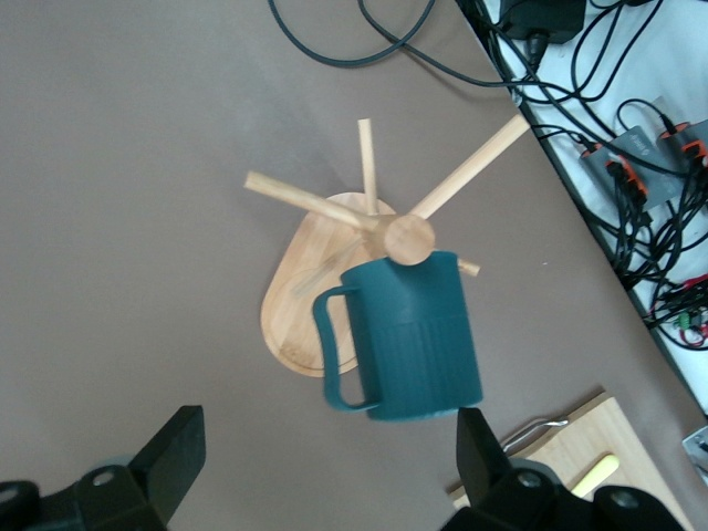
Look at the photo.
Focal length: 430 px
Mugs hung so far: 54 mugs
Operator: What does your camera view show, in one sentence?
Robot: It shows a teal mug on a wooden mug tree, with black gripper fingers below and a tangle of black cables at the upper right.
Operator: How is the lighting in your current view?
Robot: Even and fairly soft.
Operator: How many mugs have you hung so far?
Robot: I have hung 54 mugs so far.
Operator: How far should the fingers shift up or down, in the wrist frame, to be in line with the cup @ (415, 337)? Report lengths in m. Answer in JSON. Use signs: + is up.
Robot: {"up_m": 0.014}
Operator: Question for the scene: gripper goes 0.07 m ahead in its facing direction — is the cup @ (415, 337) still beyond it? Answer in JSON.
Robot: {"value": true}
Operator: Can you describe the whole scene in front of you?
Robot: A teal mug hangs on a wooden mug rack with a rounded base, standing on a plain grey-brown surface. Two black gripper fingers show at the bottom of the view, near a wooden board with a metal clip and a pale yellow item on it. At the upper right, black cables and small grey devices with orange parts sit on a white surface.
